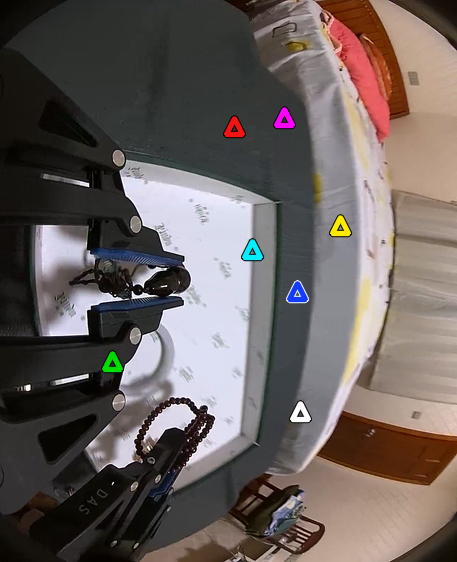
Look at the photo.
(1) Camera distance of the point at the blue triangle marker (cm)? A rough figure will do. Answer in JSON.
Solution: {"result_cm": 37}
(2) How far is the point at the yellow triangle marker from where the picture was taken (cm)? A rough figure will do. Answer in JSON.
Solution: {"result_cm": 40}
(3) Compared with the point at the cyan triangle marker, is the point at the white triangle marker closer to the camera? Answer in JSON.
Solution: {"result": false}
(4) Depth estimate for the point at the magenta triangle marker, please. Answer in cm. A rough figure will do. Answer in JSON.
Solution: {"result_cm": 28}
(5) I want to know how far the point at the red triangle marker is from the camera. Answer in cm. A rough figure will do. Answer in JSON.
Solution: {"result_cm": 20}
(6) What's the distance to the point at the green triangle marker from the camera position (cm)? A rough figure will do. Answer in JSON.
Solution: {"result_cm": 6}
